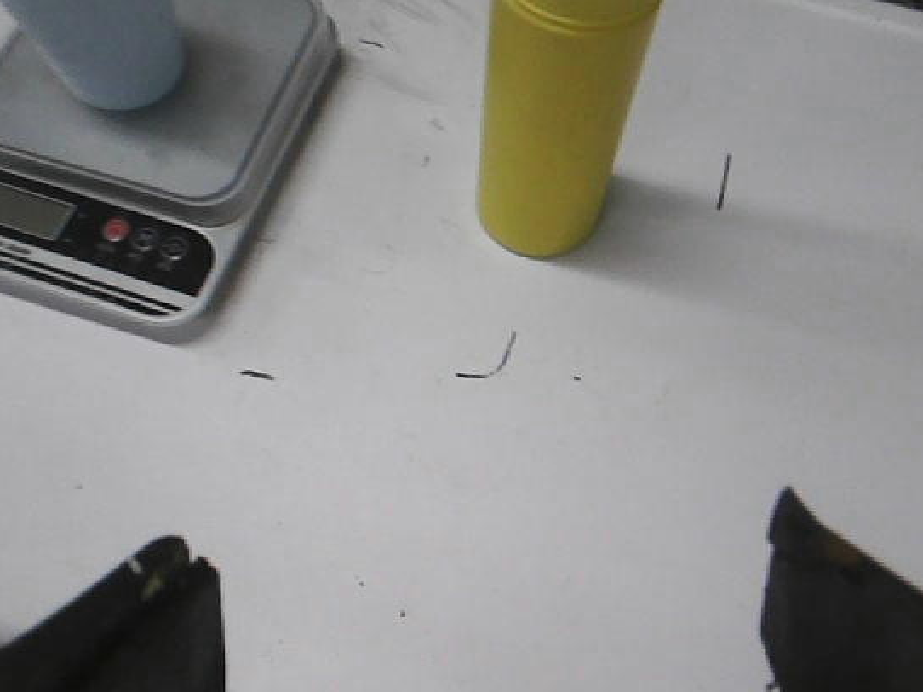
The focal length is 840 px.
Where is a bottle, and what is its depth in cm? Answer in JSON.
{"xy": [562, 109], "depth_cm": 32.7}
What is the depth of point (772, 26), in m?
0.505
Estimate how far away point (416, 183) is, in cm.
44.0
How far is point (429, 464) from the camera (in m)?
0.373
